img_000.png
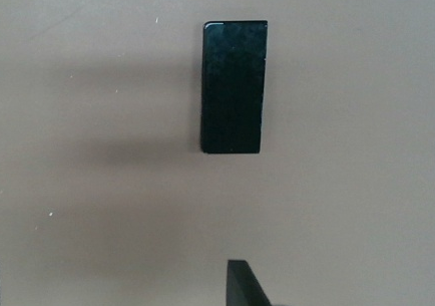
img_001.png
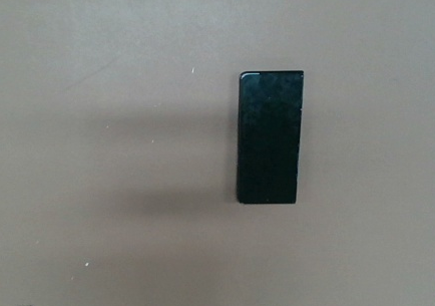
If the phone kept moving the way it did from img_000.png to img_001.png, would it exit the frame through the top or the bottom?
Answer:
the bottom
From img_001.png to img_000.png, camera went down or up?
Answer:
down
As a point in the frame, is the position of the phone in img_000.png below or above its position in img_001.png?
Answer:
above
